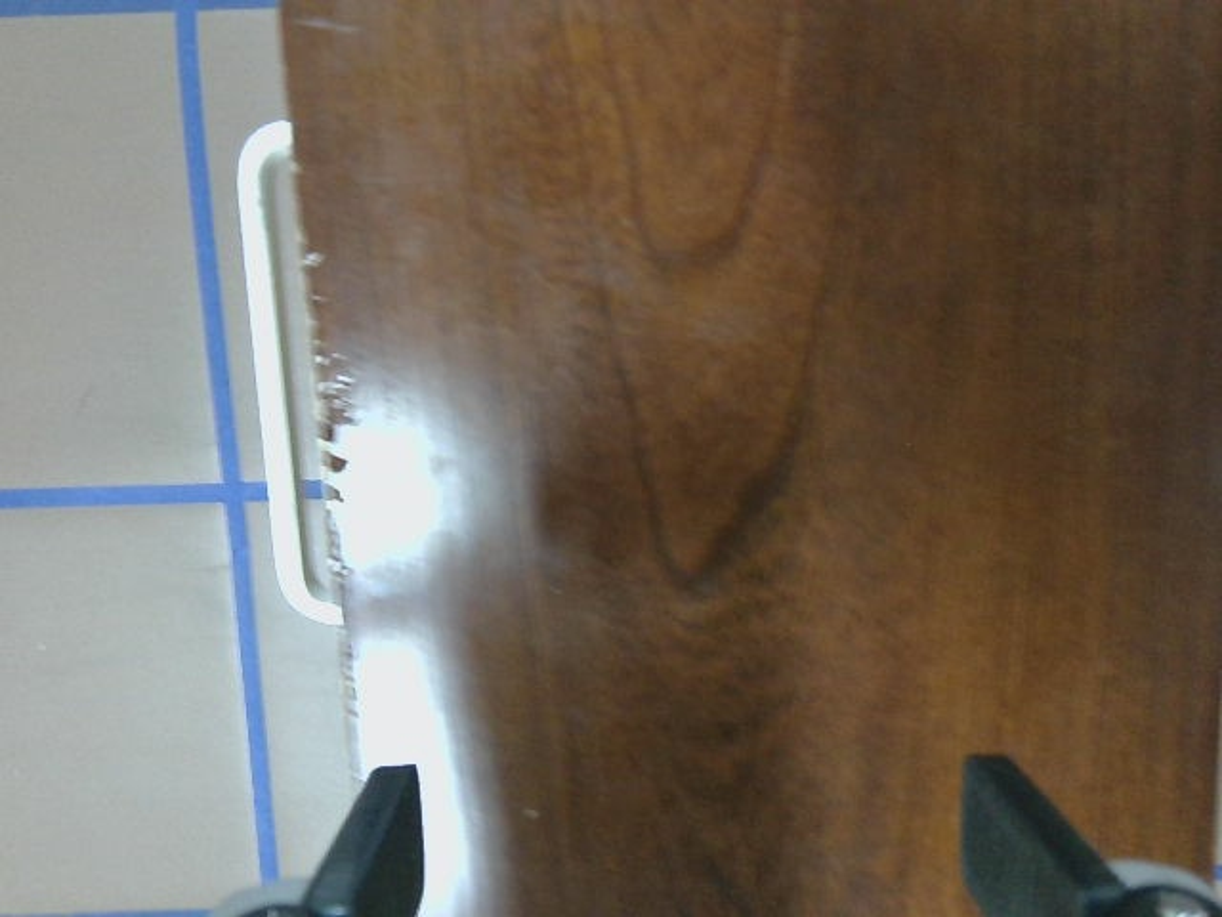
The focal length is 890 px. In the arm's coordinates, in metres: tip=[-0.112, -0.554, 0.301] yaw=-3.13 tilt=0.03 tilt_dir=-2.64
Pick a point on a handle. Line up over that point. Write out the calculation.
Handle: at (270, 148)
Where the gripper would land: (653, 627)
Error right in the picture ≈ -0.119 m
Error up in the picture ≈ 0.150 m
Picture right, in the arm's axes = (cos(yaw), sin(yaw)) = (cos(-3.13), sin(-3.13)) = (-1.000, -0.012)
Picture up, in the arm's axes = (-sin(yaw), cos(yaw)) = (0.012, -1.000)
Move = error right * picture right + error up * picture up = -0.119 * (-1.000, -0.012) + 0.150 * (0.012, -1.000) = (0.121, -0.149) m
Goal = tip + move = (-0.112, -0.554) + (0.121, -0.149) = (0.009, -0.703) m
Length of the move = sqrt(0.121^2 + (-0.149)^2) = 0.192 m
Lined up to begin with (within 0.02 m)? 0.192 >= 0.02, so no
